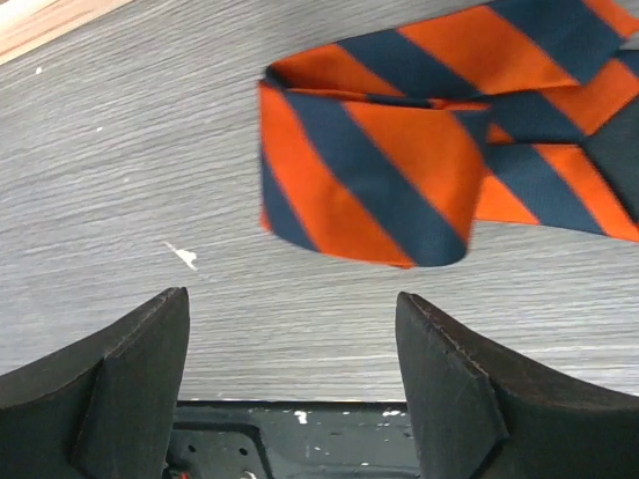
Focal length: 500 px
### the point at (240, 429) vs the point at (270, 69), which is further away
The point at (240, 429)

### whats closer to the camera the point at (45, 32) or the point at (369, 184)
The point at (369, 184)

### Report the point-to-point distance between the point at (369, 184) and the point at (480, 366). Report lengths in inches.
3.6 inches

### Compare the depth of the point at (634, 315) and the point at (480, 366); which is closer to the camera?
The point at (480, 366)

### Depth reading at the point at (136, 15) (inches)?
9.2 inches

### Determine the distance from the point at (136, 15) to the point at (270, 69). Report lengths in inches.
3.2 inches

